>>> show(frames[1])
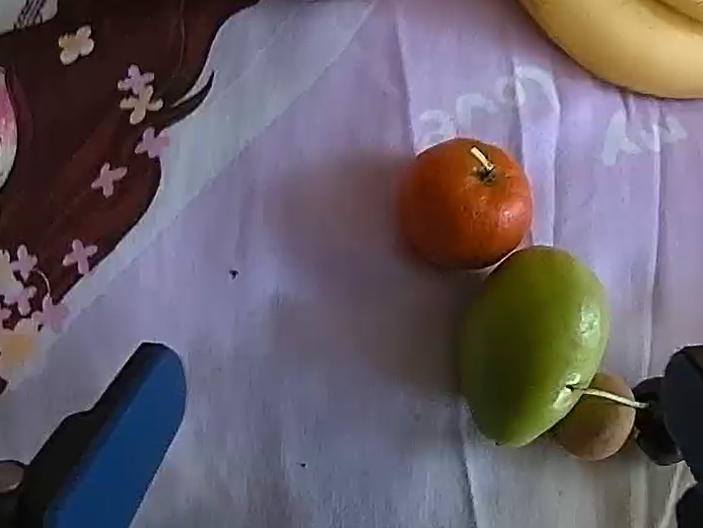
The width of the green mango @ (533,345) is 3.9 centimetres.
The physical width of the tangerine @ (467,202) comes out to 3.8 centimetres.
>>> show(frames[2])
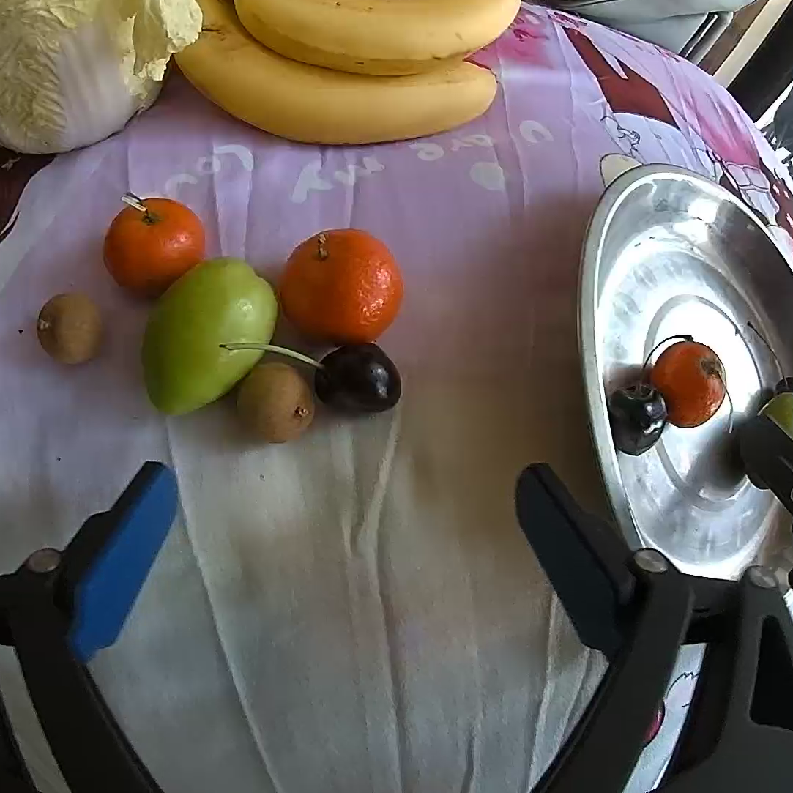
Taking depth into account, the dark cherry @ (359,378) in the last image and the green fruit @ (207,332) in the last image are 4.8 centimetres apart.
